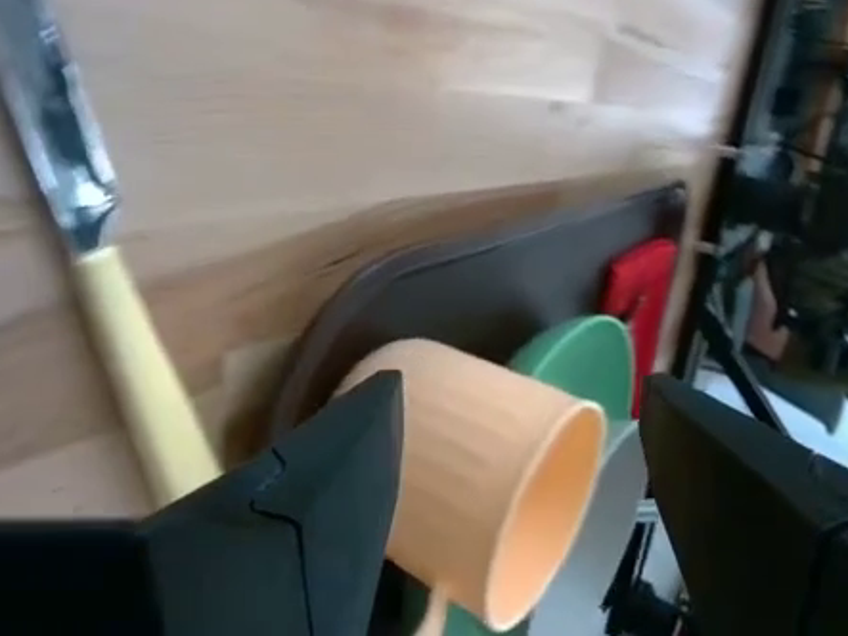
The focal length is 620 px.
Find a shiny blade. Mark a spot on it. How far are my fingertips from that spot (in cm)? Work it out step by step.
Where the fingertips would meet: at (532, 405), depth ≈ 11.0 cm
Shiny blade: at (35, 69), depth ≈ 13.4 cm
Forward = object depth − fingertip depth = 13.4 − 11.0 = 2.4 cm
Right of the fingertips ≈ -10.6 cm
Down from the fingertips ≈ -6.9 cm
Distance = √(forward² + right² + down²) = √(2.4² + (-10.6)² + (-6.9)²) = 12.9 cm
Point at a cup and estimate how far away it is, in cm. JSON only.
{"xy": [502, 437], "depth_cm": 20.1}
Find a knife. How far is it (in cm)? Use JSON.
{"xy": [18, 31], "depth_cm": 12.9}
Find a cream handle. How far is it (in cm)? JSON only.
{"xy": [178, 464], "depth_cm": 18.0}
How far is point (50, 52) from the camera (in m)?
0.136
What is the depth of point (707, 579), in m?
0.083
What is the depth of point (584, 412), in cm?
22.8
